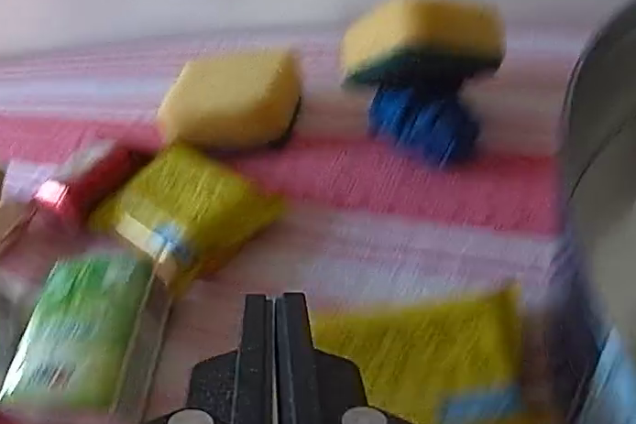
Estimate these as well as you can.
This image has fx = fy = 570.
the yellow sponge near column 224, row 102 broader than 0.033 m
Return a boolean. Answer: True
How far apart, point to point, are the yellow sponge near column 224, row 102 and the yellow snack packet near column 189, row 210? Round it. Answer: 0.06 m
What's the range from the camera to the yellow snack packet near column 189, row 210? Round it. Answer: 0.24 m
